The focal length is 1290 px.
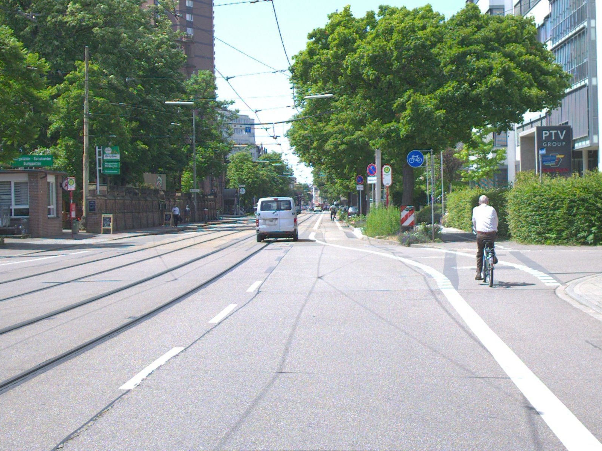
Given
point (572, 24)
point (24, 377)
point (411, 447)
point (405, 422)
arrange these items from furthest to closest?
1. point (572, 24)
2. point (24, 377)
3. point (405, 422)
4. point (411, 447)

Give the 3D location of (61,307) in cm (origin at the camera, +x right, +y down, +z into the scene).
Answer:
(-360, 122, 1943)

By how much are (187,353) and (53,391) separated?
8.64ft

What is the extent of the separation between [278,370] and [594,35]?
201ft

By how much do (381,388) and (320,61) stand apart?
4183 cm

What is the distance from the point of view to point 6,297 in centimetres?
2166

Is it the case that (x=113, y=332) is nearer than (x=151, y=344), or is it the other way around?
(x=151, y=344)

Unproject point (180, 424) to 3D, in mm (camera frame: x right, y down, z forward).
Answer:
(-847, 1388, 9057)

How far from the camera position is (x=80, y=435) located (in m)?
8.67

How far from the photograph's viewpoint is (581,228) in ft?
126

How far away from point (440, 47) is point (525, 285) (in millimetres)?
24882

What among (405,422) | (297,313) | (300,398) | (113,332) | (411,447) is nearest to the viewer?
(411,447)

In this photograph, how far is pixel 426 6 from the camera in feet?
165

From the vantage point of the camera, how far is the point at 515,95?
46.5 meters

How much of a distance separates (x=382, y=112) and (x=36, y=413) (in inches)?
1526

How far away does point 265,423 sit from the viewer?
9.14 metres

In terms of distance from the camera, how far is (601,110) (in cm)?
6861

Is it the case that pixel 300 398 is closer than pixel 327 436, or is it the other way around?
pixel 327 436

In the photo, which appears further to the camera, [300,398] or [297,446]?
[300,398]

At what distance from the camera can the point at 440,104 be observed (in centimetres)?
4454

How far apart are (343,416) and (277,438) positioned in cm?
121

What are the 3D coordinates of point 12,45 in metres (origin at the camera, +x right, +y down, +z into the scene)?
(-11.68, -7.24, 52.14)

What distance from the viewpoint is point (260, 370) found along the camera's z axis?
11858mm
